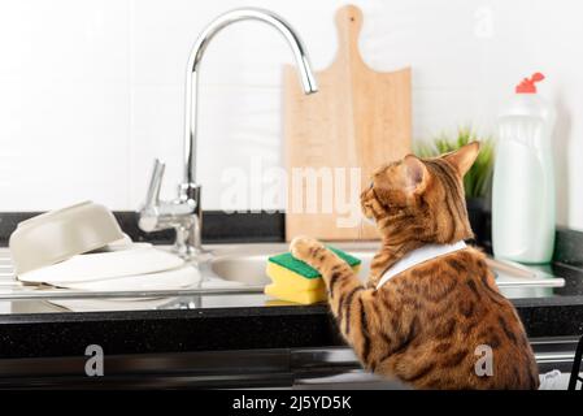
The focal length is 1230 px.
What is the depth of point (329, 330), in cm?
142.4
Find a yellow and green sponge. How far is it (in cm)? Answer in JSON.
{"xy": [300, 278], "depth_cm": 145.4}
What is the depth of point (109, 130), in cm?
183.7
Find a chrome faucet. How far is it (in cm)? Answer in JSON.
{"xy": [188, 187], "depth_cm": 175.4}
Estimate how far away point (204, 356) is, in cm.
141.5
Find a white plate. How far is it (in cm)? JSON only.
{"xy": [105, 265], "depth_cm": 153.0}
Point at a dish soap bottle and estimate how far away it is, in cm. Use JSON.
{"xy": [525, 178], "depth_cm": 171.4}
